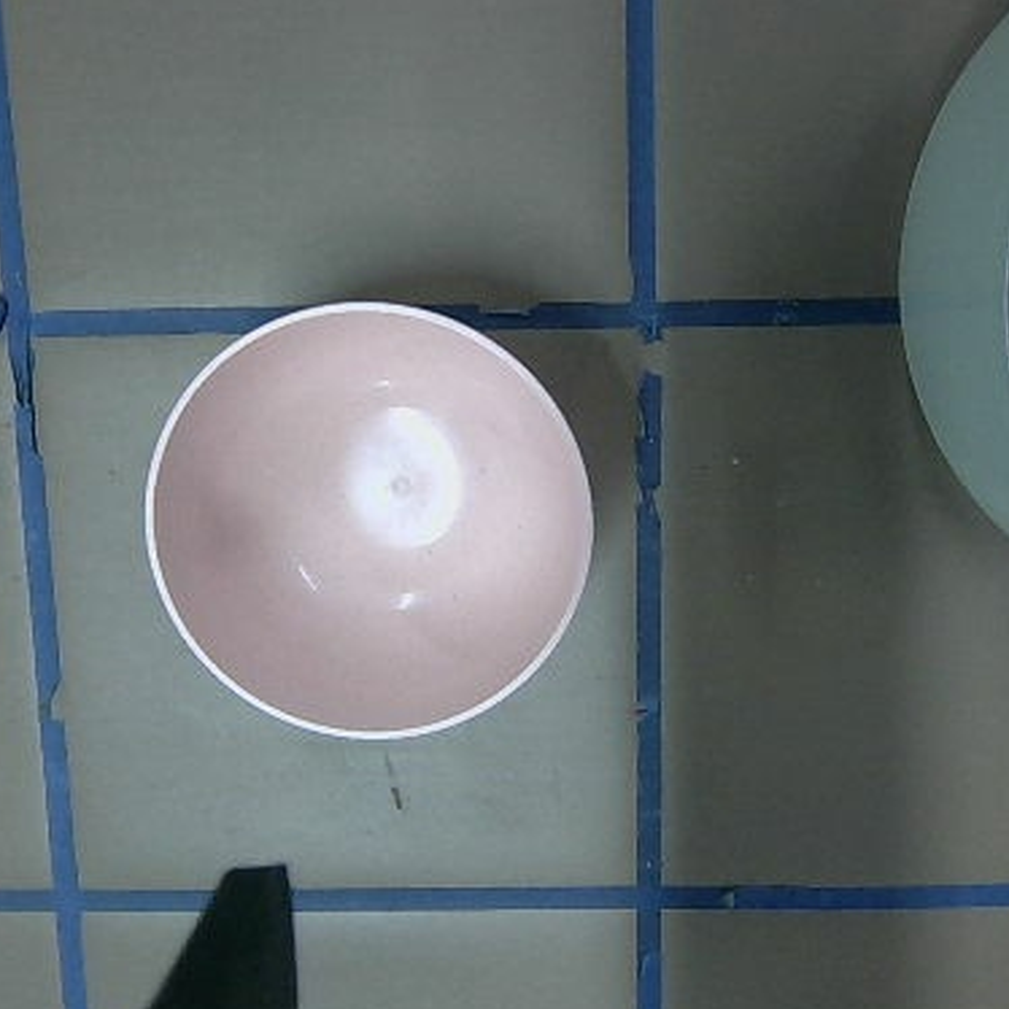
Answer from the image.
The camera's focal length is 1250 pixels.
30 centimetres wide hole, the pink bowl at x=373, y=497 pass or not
yep
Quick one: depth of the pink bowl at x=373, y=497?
47.2 centimetres
